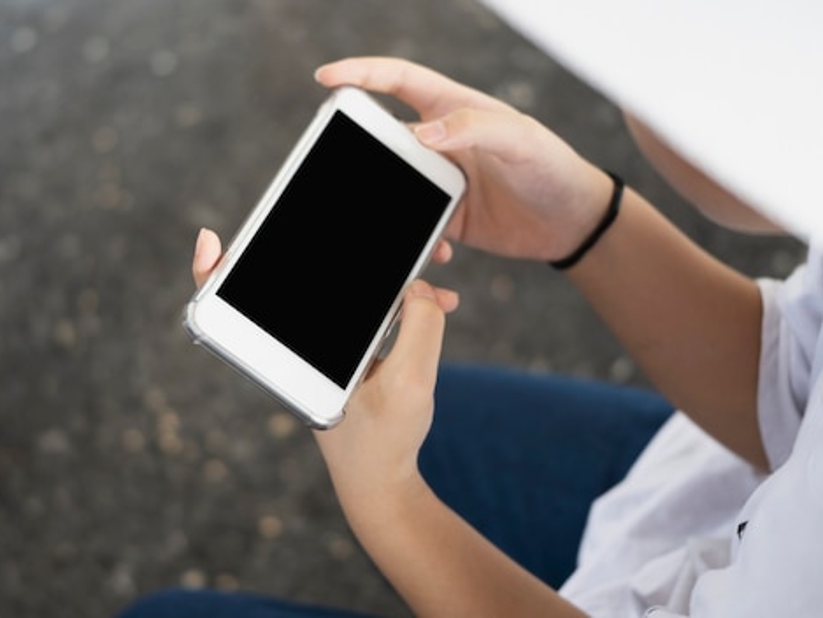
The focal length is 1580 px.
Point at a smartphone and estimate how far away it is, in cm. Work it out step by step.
Location: (329, 258)
Edge pixels: (262, 385), (399, 122)
Size in the image = sqrt((399 - 262)^2 + (385 - 122)^2) = 297 px
Real size: about 13.0 cm
Distance from the camera = focal length * real size / size in the image = 1580 * 13.0 / 297 = 69.2 cm
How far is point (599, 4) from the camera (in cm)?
39.2
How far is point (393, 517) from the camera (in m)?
0.672
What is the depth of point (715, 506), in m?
0.756
